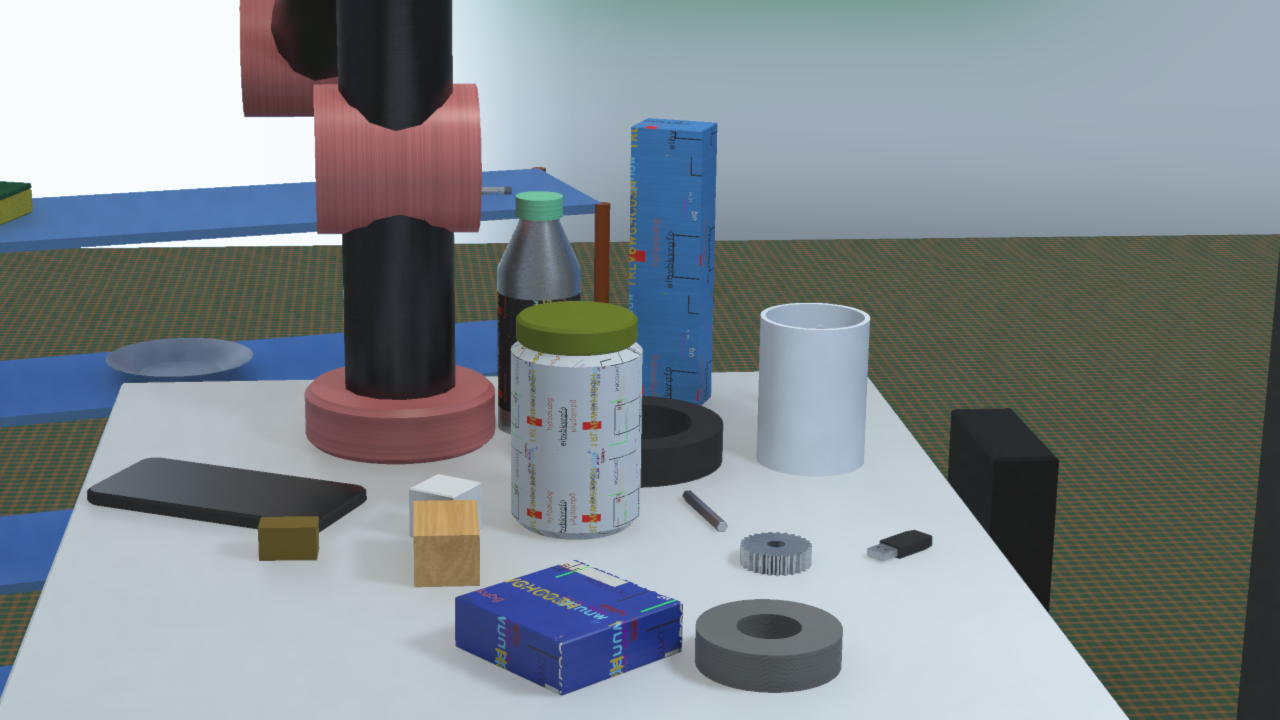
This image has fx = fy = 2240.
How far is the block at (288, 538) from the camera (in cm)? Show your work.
Physical size ≈ 3.2 cm
Endpoints: (258, 538), (318, 538)
Apparent size = 318 - 258 = 60 px
Distance = focal length × physical size / apparent size = 2240 × 3.2 / 60 = 119.5 cm
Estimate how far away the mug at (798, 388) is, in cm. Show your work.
Physical size ≈ 6.5 cm
Endpoints: (759, 387), (866, 391)
Apparent size = √((866 - 759)² + (391 - 387)²) = 107 px
Distance = focal length × physical size / apparent size = 2240 × 6.5 / 107 = 136.1 cm
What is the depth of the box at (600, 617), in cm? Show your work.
Physical size ≈ 9.7 cm
Endpoints: (477, 656), (667, 596)
Apparent size = √((667 - 477)² + (656 - 596)²) = 199 px
Distance = focal length × physical size / apparent size = 2240 × 9.7 / 199 = 109.2 cm
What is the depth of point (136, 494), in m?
1.294
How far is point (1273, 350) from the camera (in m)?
1.639
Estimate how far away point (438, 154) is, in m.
1.344
